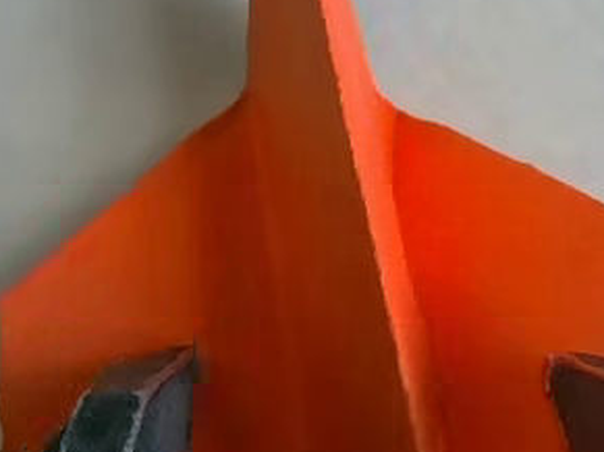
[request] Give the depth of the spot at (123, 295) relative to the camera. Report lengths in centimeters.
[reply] The depth is 11.4 cm.
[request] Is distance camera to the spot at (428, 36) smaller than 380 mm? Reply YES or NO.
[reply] YES
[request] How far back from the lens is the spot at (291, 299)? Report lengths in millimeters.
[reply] Depth: 112 mm.
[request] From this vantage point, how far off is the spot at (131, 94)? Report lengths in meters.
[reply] Roughly 0.136 m.
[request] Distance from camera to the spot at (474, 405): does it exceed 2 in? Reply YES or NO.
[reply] YES
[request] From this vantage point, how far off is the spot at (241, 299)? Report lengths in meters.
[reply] 0.114 m, roughly.
